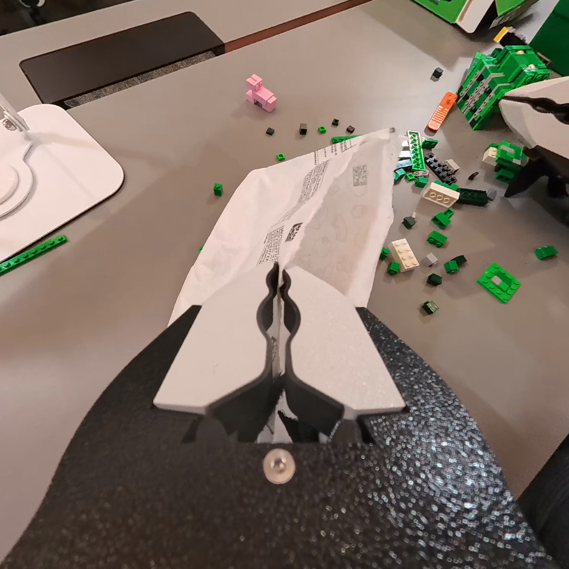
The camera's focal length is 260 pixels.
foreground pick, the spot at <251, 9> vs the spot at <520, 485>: the spot at <520, 485>
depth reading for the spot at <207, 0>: 16.3 inches
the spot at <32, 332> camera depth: 8.6 inches
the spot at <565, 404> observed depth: 9.5 inches
